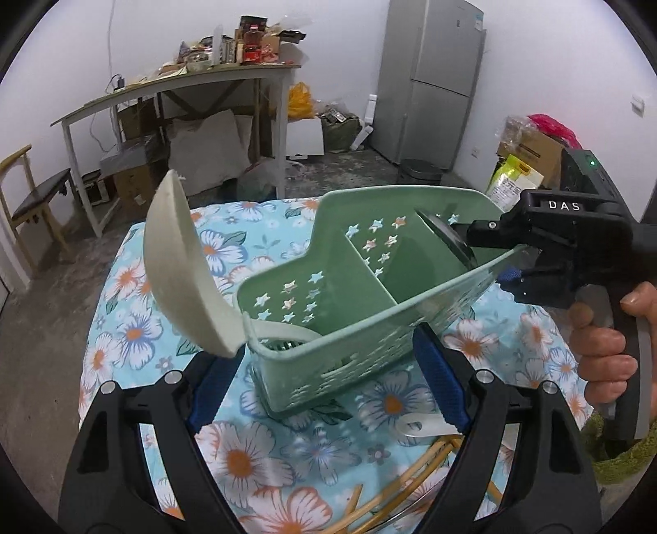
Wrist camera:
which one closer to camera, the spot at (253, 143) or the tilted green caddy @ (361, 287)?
the tilted green caddy @ (361, 287)

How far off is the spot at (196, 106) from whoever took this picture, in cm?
about 142.5cm

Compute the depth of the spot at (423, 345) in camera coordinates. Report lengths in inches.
about 4.1in

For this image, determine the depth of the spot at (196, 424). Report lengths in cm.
about 5.9cm

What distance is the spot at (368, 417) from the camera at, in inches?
about 6.8in

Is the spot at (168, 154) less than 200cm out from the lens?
yes

